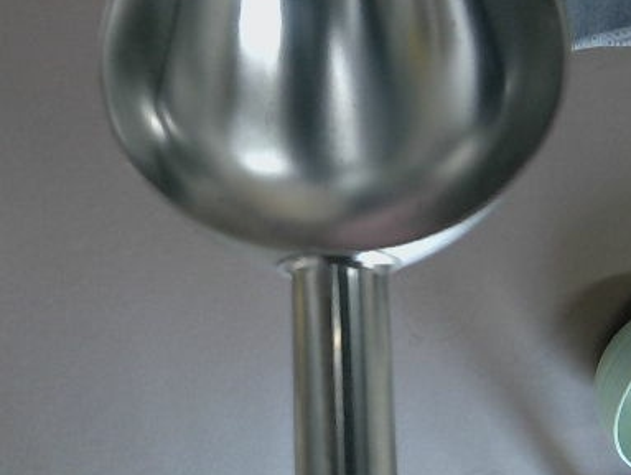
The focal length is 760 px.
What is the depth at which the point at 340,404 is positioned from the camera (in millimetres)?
100

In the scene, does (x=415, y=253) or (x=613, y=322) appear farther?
(x=613, y=322)

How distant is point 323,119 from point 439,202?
0.065 ft

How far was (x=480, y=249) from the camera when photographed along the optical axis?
498mm

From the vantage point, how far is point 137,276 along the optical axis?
425 millimetres

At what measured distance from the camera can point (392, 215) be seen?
0.338 feet

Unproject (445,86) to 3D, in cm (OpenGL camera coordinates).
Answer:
(1.7, 2.0, -10.2)

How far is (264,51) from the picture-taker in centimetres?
10.0

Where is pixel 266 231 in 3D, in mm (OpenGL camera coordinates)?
(-7, 1, -106)

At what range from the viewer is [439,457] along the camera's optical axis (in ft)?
1.864

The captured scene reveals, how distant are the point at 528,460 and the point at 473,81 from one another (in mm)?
553

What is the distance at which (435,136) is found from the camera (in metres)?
0.102

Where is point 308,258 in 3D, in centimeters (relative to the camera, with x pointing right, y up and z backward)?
(-0.1, -0.3, -10.5)

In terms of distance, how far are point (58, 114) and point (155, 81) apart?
0.945ft

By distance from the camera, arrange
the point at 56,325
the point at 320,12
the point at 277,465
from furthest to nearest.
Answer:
the point at 277,465 > the point at 56,325 > the point at 320,12

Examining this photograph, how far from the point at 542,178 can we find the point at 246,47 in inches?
16.42

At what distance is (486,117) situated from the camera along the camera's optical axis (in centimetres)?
10.6

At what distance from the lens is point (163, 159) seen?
10.9 cm

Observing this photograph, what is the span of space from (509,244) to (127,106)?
42.2 cm

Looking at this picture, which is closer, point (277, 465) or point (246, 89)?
point (246, 89)

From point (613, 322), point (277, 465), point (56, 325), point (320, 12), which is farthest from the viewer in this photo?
point (613, 322)

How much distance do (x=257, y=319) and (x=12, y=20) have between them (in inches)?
8.60

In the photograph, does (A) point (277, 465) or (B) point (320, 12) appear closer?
(B) point (320, 12)
